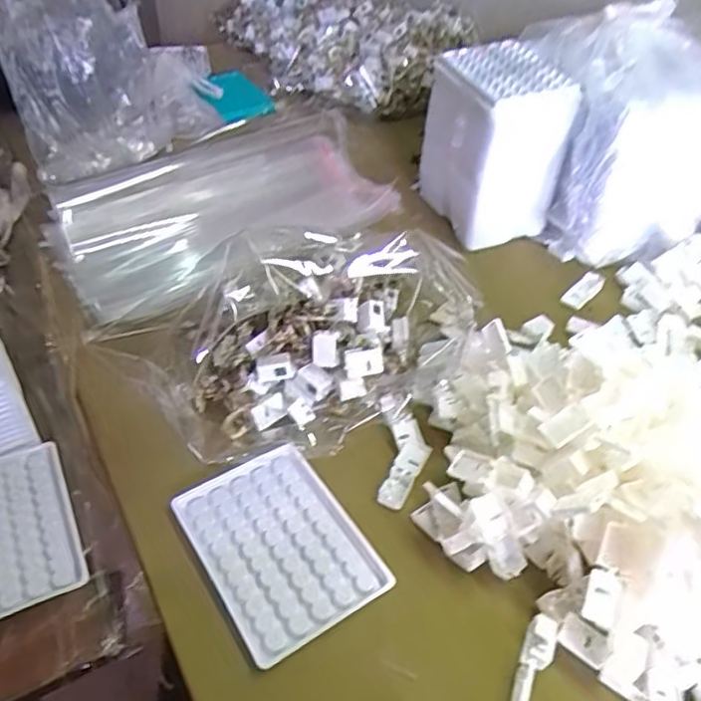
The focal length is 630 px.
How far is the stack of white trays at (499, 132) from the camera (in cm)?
64.4
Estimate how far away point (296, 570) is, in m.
0.399
